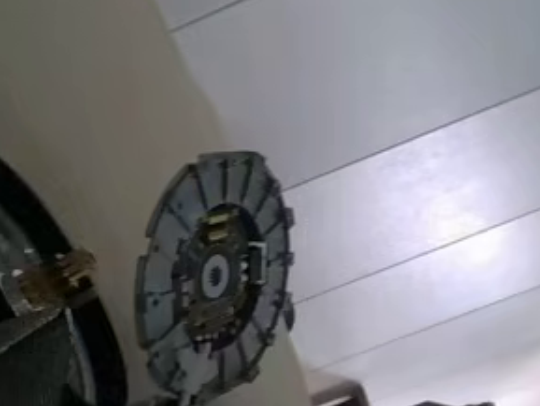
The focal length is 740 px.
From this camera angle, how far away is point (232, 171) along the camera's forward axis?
0.258m

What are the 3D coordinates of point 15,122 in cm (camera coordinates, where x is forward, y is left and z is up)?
(28.3, 9.8, 3.1)

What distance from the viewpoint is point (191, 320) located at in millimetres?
250

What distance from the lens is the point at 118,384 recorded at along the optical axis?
0.762 ft

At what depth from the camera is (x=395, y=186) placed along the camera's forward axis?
120.5 cm

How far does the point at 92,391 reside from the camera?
0.733ft

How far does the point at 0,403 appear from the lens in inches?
2.97

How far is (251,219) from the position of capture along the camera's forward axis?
0.273 meters

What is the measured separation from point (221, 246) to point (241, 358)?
4.5 centimetres

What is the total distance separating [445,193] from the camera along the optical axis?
49.04 inches

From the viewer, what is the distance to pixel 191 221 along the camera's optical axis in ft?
0.792

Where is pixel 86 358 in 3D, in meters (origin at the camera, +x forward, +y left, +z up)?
(0.231, 0.059, -0.051)

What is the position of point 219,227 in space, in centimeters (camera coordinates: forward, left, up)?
(26.0, 1.8, -0.9)

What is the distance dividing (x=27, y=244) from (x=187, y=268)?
5.6 cm
